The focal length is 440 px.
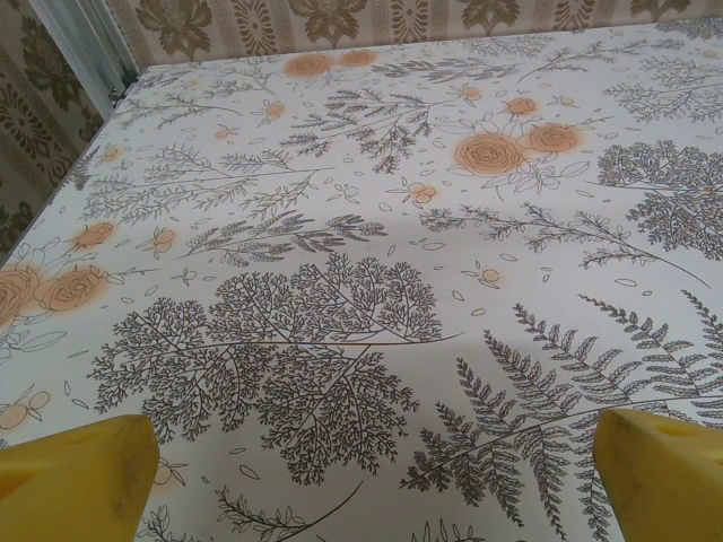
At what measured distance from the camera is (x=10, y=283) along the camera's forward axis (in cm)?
23.5

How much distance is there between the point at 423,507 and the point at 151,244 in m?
0.192

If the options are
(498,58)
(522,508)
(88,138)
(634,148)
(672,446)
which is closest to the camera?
(672,446)

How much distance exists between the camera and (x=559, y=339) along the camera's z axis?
0.181 m

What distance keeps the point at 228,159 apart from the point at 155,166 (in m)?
0.051

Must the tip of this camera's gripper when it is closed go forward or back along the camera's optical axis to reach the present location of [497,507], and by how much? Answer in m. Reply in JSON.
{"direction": "forward", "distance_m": 0.052}

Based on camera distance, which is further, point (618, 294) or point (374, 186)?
point (374, 186)

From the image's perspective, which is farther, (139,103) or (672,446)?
(139,103)

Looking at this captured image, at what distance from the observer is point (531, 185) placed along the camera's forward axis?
24.1 cm

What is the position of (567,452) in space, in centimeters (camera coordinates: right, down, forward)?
(7.1, 6.4, 15.4)

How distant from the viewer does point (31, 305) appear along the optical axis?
0.733ft

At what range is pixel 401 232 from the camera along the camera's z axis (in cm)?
22.9

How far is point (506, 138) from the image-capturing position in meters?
0.270

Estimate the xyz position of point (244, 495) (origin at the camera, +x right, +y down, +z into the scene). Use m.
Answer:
(-0.043, 0.080, 0.156)

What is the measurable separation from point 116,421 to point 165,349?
0.120m

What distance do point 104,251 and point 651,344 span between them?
0.272 meters

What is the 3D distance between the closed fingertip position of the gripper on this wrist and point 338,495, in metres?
0.074

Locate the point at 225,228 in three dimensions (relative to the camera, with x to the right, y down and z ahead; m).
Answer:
(-0.078, -0.024, 0.244)

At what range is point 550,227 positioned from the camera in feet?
0.723

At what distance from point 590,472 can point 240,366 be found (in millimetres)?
139

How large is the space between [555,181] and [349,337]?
5.72 inches

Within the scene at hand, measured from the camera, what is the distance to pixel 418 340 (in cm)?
18.8

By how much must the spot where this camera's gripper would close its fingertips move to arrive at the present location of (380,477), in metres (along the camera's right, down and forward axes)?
(0.003, 0.038, 0.061)

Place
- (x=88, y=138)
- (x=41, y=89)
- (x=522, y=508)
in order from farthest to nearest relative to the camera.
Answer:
1. (x=88, y=138)
2. (x=41, y=89)
3. (x=522, y=508)

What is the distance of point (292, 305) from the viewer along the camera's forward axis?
207 millimetres

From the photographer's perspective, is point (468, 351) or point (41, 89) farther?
point (41, 89)

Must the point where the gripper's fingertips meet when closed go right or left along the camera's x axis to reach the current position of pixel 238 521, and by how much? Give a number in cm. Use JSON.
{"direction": "left", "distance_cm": 4.5}
